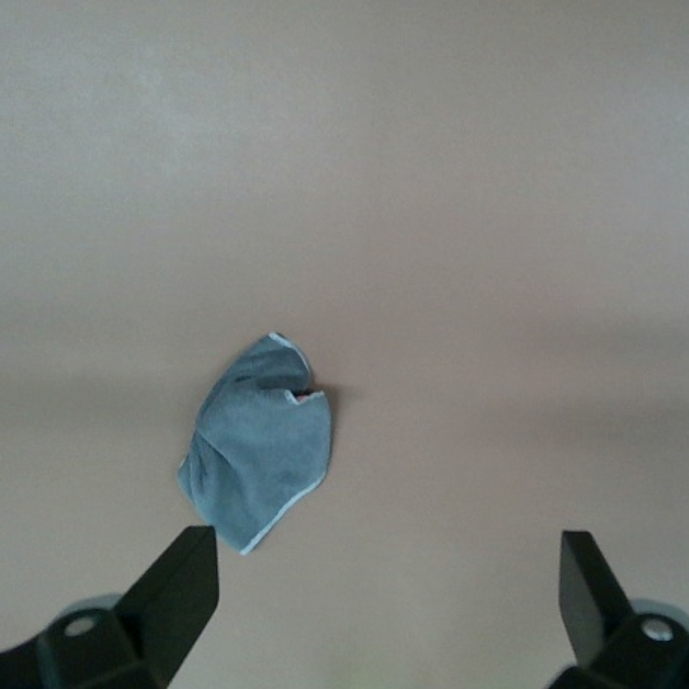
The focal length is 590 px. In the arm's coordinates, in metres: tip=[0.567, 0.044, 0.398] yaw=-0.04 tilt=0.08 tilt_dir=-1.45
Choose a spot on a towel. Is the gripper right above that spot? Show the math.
Towel: at (259, 451)
Spot straight below the gripper: (411, 310)
Gap right in the picture ≈ -0.150 m
Gap up in the picture ≈ -0.132 m
Picture right, in the arm's axes = (cos(yaw), sin(yaw)) = (cos(-0.04), sin(-0.04)) = (0.999, -0.040)
Picture up, in the arm's axes = (-sin(yaw), cos(yaw)) = (0.040, 0.999)
Move = gap right × picture right + gap up × picture up = -0.150 × (0.999, -0.040) + (-0.132) × (0.040, 0.999) = (-0.155, -0.126) m
Goal = tip + move = (0.567, 0.044) + (-0.155, -0.126) = (0.412, -0.082) m
Length of the move = √((-0.155)² + (-0.126)²) = 0.200 m
Lined up (within 0.02 m)? 0.200 ≥ 0.02, so no
